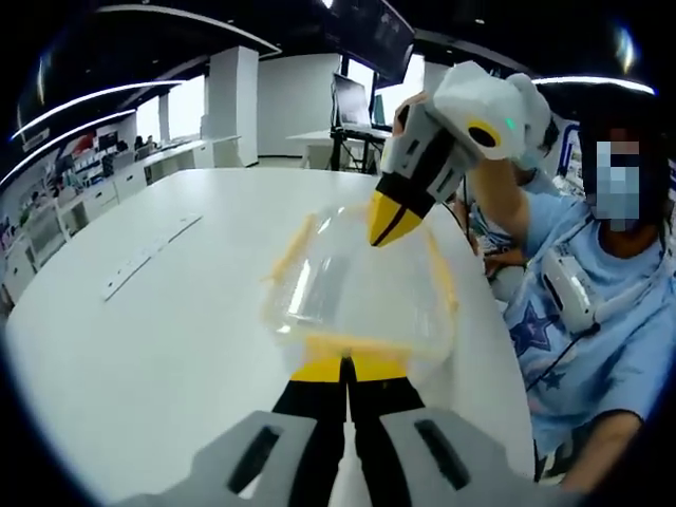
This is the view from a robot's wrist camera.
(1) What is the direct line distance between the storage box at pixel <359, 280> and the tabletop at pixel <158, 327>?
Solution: ~262 mm
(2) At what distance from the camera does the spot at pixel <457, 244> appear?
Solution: It's 379 mm away.
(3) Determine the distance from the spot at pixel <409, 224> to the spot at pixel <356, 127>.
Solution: Looks like 735 mm.
